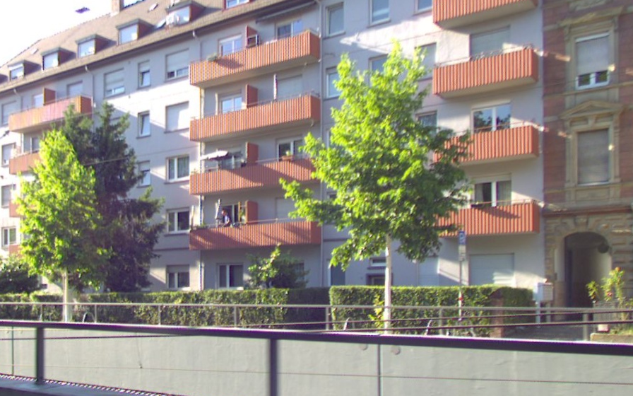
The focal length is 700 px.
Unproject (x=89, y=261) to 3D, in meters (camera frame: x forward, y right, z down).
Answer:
(28.83, -9.61, 2.55)

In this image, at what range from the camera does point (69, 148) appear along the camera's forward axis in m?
30.3

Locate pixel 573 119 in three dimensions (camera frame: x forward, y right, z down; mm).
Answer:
(29378, 9301, -2710)

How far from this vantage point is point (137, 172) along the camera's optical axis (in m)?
40.6

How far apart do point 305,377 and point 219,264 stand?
2511 centimetres

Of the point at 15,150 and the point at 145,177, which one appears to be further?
the point at 15,150

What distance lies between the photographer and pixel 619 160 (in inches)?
1124

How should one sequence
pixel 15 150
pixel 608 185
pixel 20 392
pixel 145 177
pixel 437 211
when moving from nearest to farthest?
1. pixel 20 392
2. pixel 437 211
3. pixel 608 185
4. pixel 145 177
5. pixel 15 150

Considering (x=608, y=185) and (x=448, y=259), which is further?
(x=448, y=259)

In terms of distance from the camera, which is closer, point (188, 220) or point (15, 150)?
point (188, 220)

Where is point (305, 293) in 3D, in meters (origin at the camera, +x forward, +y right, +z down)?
(28.97, -0.48, 3.75)

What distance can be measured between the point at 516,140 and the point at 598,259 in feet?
33.7

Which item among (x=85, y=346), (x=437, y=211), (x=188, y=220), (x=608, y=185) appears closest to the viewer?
(x=85, y=346)

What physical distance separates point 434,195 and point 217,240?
1724 cm

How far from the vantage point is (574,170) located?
95.8 feet

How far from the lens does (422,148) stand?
78.2 feet

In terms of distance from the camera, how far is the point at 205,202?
124ft

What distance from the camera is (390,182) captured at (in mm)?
20596

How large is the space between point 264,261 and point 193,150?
24.9 ft

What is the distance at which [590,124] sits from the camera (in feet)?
95.4

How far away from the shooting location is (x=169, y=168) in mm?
39819

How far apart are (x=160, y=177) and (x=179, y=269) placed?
5.27 meters

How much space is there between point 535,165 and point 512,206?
1.97m
